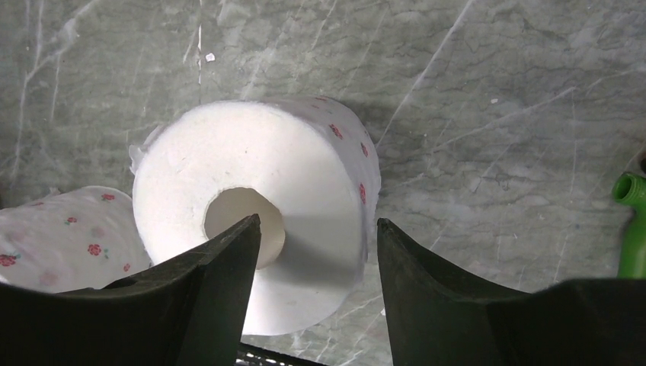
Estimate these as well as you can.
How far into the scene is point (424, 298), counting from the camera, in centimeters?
~7.0 cm
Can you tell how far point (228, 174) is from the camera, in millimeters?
~138 mm
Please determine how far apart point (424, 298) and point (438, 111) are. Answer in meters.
~0.178 m
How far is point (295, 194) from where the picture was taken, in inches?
~5.3 in
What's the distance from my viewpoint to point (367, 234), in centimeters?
~14.5 cm
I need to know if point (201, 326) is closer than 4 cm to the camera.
nope
